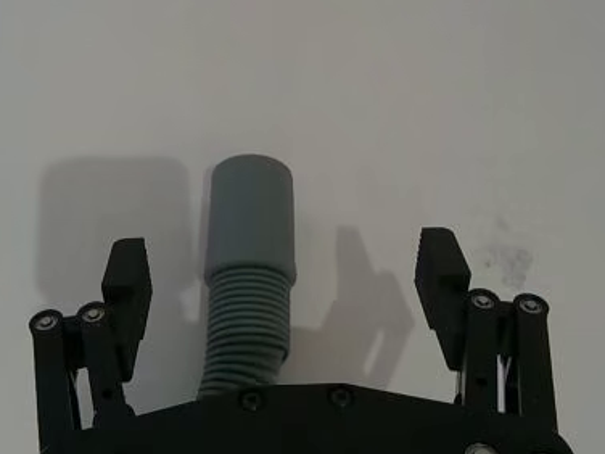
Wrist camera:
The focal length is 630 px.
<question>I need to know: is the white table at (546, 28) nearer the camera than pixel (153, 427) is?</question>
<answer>no</answer>
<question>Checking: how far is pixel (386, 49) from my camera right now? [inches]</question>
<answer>10 in</answer>
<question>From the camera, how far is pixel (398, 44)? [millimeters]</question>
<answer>248 mm</answer>
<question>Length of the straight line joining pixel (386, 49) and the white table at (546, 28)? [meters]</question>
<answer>0.07 m</answer>
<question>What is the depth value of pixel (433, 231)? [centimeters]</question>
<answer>18 cm</answer>
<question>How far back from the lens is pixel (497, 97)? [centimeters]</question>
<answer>24 cm</answer>
